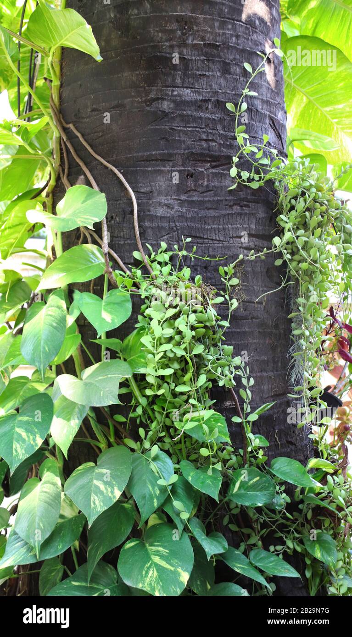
How much depth separates the spot at 170,194 from the black plant pot at 330,403 in m? Round it.
0.2
More than 2.4 m between the camera and the large glossy leaf at 39,506?
no
Pick the farther one: the spot at 307,74 or the spot at 304,206.
spot at 307,74
Please tell me the depth of the spot at 146,23 as seen from the camera. In m, please. Round it.
1.4
Give me the direct distance from the black plant pot at 330,403 to the large glossy leaf at 39,506. In m, please. Round it.
0.8
